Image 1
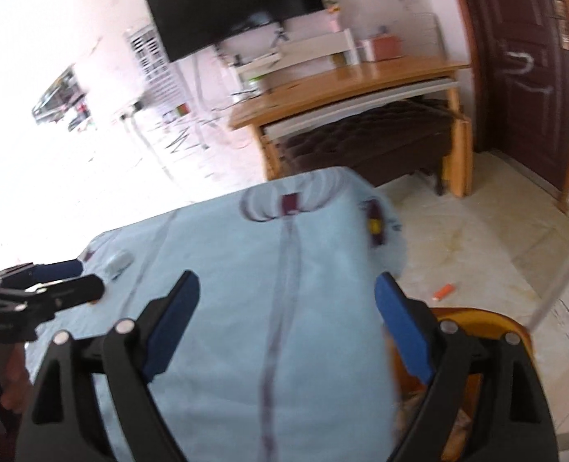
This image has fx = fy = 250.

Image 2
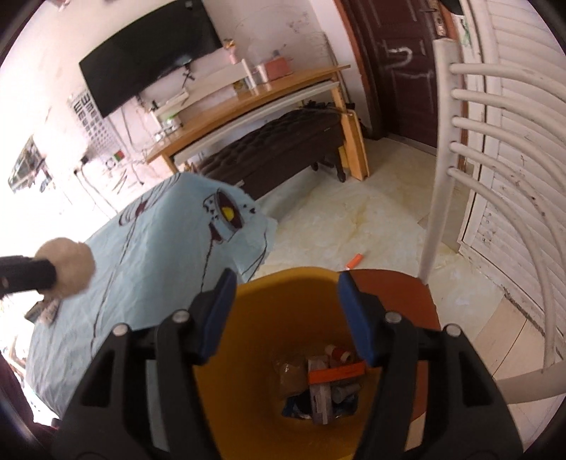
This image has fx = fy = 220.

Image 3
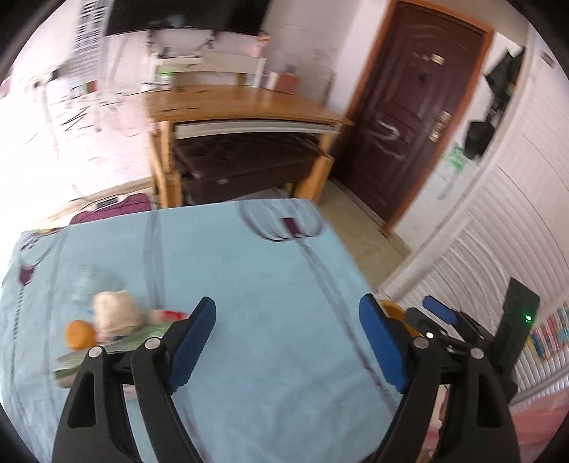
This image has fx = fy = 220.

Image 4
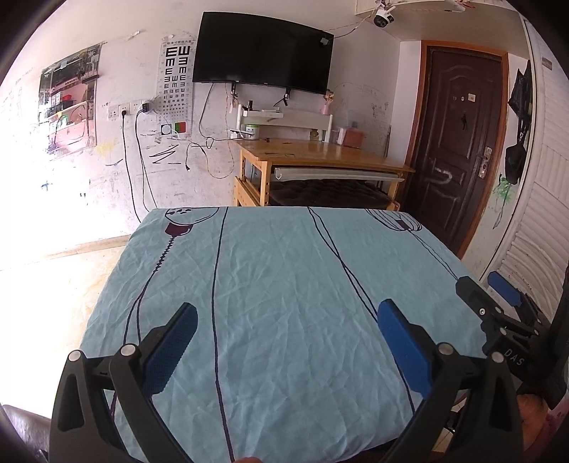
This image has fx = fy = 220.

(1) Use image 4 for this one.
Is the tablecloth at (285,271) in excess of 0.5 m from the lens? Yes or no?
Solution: No
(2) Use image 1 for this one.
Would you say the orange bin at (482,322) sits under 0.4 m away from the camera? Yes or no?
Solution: Yes
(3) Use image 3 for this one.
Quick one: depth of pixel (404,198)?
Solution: Around 1.559 m.
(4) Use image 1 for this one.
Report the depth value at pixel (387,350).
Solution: 0.148 m.
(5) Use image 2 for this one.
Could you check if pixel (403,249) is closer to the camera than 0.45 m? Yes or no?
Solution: No
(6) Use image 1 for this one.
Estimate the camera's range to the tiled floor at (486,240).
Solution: 0.916 m, roughly.
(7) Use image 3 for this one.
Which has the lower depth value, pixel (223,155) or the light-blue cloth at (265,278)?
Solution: It's the light-blue cloth at (265,278).
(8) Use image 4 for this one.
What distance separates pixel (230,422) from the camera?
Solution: Somewhere near 0.115 m.
